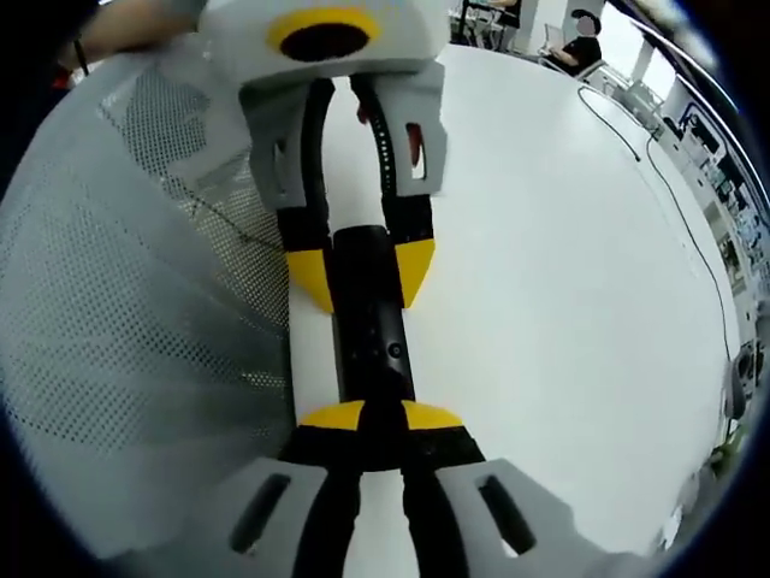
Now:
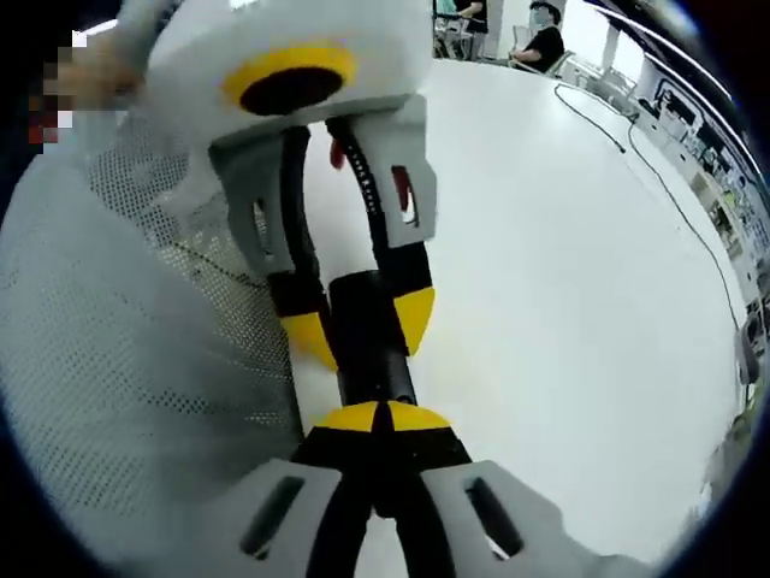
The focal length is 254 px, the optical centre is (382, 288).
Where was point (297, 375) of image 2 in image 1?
[293, 320]
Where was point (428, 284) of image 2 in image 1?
[430, 236]
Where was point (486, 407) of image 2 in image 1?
[474, 373]
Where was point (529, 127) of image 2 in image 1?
[550, 123]
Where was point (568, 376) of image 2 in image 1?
[558, 358]
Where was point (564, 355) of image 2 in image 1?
[556, 337]
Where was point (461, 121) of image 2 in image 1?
[483, 106]
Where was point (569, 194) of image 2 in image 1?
[580, 190]
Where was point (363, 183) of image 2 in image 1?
[379, 135]
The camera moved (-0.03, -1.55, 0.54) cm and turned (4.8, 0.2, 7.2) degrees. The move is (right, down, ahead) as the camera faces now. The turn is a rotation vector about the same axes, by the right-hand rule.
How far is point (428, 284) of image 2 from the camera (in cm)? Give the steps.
Match in image 1: (430, 236)
Lens distortion: small
Corrected for the turn = (430, 236) rotated by (-4.8, -0.2, -7.2) degrees = (423, 252)
Disparity in y = 252 - 284 = -32 px
Pixels from centre = 252 - 288 = -36 px
Depth = (focal length * move down - pixels from centre * move ahead) / disparity = (254 * (-1.55) - (-36) * 0.54) / (-32) = (-393.7 - (-19.44)) / (-32) = -374.26 / (-32) = 11.7 cm
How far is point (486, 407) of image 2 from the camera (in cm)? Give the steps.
Match in image 1: (474, 373)
Lens distortion: too large to triangulate
Depth ~ 13.2 cm
